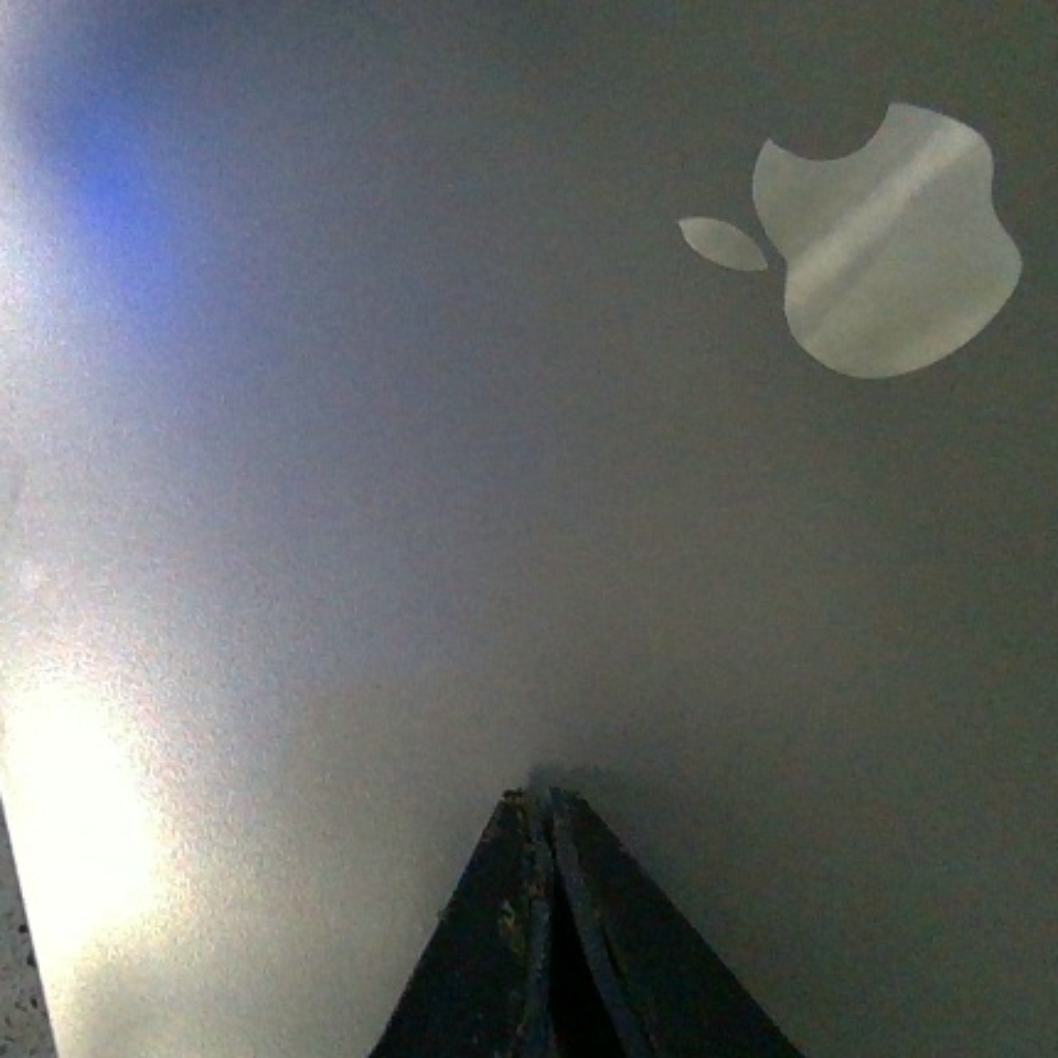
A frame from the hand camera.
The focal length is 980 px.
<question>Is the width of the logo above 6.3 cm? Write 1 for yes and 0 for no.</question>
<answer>0</answer>
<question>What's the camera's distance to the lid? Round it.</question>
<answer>11 cm</answer>
